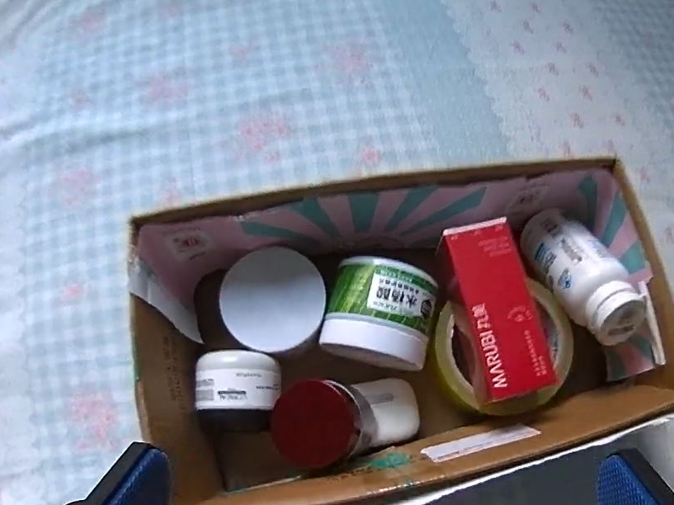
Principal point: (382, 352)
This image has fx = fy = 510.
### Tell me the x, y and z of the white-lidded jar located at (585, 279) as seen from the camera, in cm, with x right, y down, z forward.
(12.5, -1.7, 30.4)

